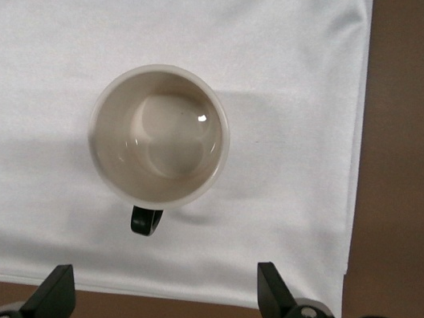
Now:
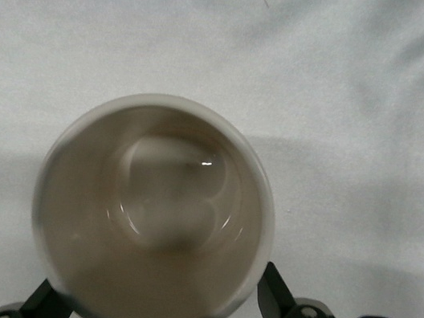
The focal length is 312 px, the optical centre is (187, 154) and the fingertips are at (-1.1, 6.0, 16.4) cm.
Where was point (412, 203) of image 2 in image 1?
[337, 130]
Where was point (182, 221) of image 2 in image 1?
[180, 152]
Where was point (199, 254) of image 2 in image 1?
[193, 174]
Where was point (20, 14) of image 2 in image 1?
[55, 4]
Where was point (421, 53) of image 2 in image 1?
[344, 24]
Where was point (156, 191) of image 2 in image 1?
[161, 133]
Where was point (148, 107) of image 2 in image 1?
[154, 73]
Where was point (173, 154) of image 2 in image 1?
[172, 107]
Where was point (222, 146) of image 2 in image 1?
[205, 100]
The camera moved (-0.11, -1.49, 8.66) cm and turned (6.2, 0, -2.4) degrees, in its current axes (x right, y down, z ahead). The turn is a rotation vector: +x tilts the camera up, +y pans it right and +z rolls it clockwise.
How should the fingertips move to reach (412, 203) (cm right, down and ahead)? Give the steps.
In image 1: (337, 130)
Lens distortion: small
With the camera's turn undone = (337, 130) rotated by (-6.2, 0, 2.4) degrees = (337, 170)
Shift in x = 337 − 412 = -75 px
Pixels from centre = 337 − 187 = 150 px
Depth = (focal length × move right − pixels from centre × move ahead) / shift = (312 × (-0.11) − 150 × 8.66) / (-75) = (-34.32 − 1299) / (-75) = -1333.32 / (-75) = 17.8 cm
Right of the camera = (x − centre x) × depth / focal length = (412 − 187) × 17.8 / 312 = 12.8 cm
Down from the camera = (y − centre y) × depth / focal length = (203 − 154) × 17.8 / 312 = 2.8 cm
Offset = (right, down, depth) − fingertips = (12.8, 2.8, 17.8) − (-1.1, 6.0, 16.4) = (13.9, -3.2, 1.4) cm
Between the fingers? no
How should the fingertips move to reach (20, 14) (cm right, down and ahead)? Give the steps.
In image 1: (55, 4)
Lens distortion: small
With the camera's turn undone = (55, 4) rotated by (-6.2, 0, 2.4) degrees = (66, 39)
Shift in x = 66 − 20 = 46 px
Pixels from centre = 66 − 187 = -121 px
Depth = (focal length × move right − pixels from centre × move ahead) / shift = (312 × (-0.11) − (-121) × 8.66) / 46 = (-34.32 − (-1047.86)) / 46 = 1013.54 / 46 = 22.0 cm
Right of the camera ≈ -11.9 cm
Down from the camera ≈ -10.0 cm
Offset = (right, down, depth) − fingertips = (-11.9, -10.0, 22.0) − (-1.1, 6.0, 16.4) = (-10.8, -16.0, 5.6) cm
Between the fingers? no
